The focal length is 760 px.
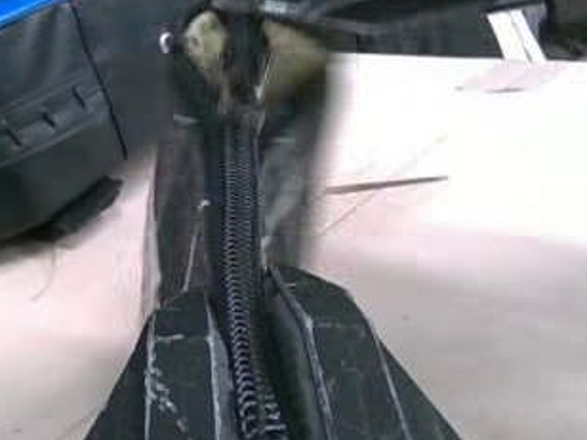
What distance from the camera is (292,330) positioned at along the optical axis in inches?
3.04

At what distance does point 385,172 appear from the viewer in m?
0.46

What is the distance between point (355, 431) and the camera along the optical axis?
2.56 inches

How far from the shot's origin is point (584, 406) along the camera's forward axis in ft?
0.84

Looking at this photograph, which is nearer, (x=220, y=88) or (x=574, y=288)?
(x=220, y=88)

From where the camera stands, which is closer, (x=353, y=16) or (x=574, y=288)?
(x=353, y=16)

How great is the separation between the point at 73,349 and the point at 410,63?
0.47 m

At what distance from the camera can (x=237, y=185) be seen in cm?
10.2

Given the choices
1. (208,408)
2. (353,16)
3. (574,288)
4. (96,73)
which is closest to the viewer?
(208,408)

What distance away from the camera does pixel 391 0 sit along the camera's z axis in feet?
0.34

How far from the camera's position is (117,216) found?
431 millimetres

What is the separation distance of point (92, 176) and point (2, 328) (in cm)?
10.5

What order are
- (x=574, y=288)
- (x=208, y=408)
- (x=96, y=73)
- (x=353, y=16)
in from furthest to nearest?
(x=96, y=73) > (x=574, y=288) > (x=353, y=16) > (x=208, y=408)

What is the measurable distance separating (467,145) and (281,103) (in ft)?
1.30

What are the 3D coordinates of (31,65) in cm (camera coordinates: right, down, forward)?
(-12.9, -7.7, 36.4)

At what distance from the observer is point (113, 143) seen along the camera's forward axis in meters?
0.41

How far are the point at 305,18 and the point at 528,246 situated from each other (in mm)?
279

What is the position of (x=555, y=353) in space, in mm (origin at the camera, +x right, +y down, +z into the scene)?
(92, 48, 283)

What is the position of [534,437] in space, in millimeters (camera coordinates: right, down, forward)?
(74, 68, 244)

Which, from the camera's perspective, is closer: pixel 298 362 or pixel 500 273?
pixel 298 362

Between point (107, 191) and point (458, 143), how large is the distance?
0.22 meters

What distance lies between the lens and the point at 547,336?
29.3 cm

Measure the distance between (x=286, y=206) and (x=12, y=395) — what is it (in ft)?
0.71
